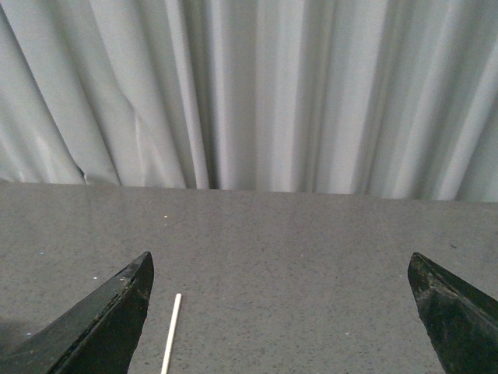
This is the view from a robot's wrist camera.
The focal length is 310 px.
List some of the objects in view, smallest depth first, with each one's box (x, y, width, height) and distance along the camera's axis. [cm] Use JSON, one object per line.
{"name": "white stick", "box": [161, 293, 21, 81], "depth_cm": 37.1}
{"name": "light gray curtain", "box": [0, 0, 498, 201], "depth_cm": 62.5}

